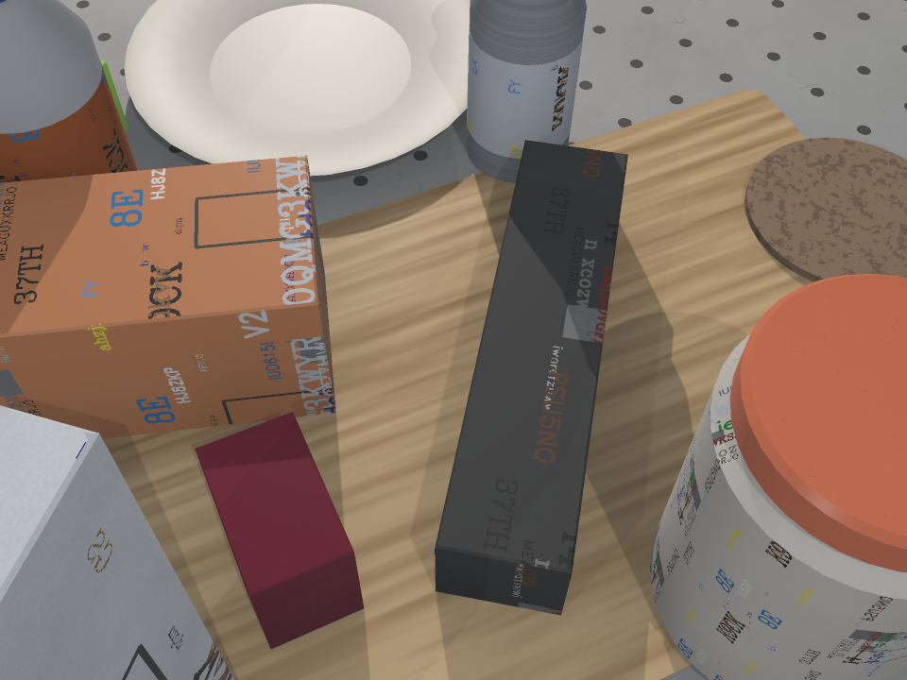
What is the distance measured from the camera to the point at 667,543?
0.311 metres

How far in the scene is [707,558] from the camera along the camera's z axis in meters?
0.278

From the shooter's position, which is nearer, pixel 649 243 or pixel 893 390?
pixel 893 390

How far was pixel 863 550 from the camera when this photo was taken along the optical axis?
229mm

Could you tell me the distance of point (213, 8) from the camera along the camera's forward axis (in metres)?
0.507

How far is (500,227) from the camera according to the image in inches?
17.15

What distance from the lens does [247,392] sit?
14.18 inches

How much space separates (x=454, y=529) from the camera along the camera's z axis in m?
0.313

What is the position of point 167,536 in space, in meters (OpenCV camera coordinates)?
(-0.099, 0.069, 0.350)

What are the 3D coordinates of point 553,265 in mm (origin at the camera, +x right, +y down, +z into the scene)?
(37, -28, 375)

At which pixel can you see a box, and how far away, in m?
[534, 385], 0.344 m

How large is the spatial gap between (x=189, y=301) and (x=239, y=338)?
0.021 metres

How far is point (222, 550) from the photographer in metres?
0.348

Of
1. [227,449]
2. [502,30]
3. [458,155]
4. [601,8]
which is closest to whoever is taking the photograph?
[227,449]

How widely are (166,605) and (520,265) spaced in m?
0.197

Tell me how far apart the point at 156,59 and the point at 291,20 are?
0.241 ft

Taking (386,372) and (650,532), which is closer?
(650,532)

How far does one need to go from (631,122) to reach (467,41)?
8.9 centimetres
